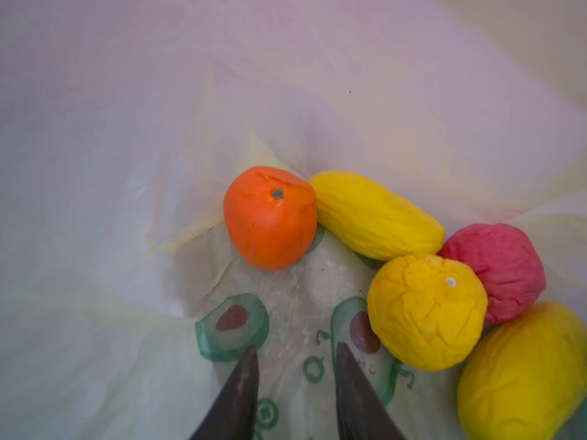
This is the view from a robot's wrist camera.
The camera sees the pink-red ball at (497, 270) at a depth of 165 mm.
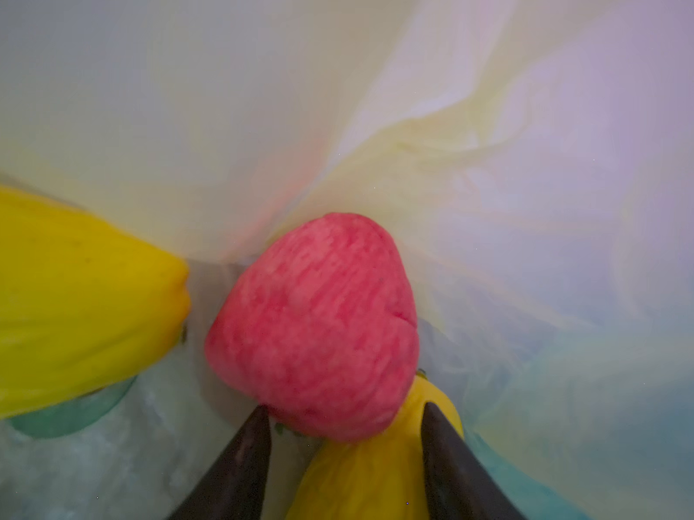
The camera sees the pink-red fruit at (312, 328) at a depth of 82 mm.
